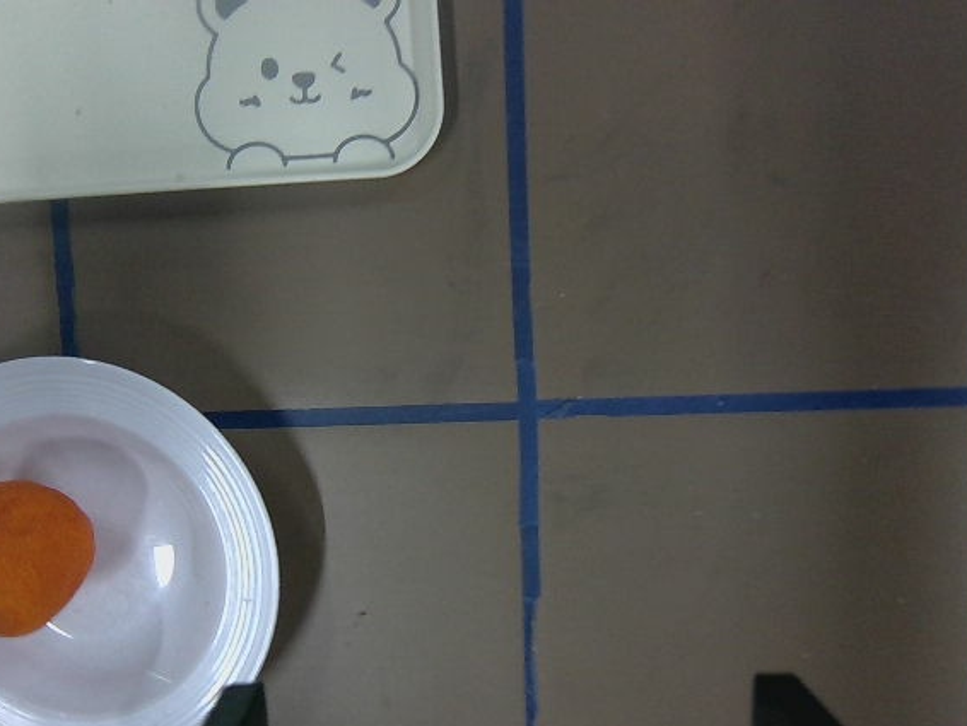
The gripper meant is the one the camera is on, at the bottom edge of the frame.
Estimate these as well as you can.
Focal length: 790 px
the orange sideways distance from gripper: Left 8.7 in
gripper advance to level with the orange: 8.4 in
